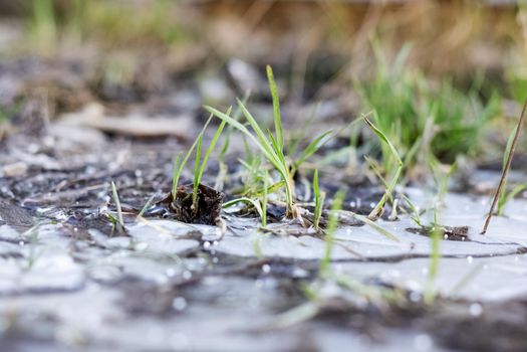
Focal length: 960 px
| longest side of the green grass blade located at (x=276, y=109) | 0.05 metres |
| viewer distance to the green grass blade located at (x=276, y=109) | 0.51 metres |
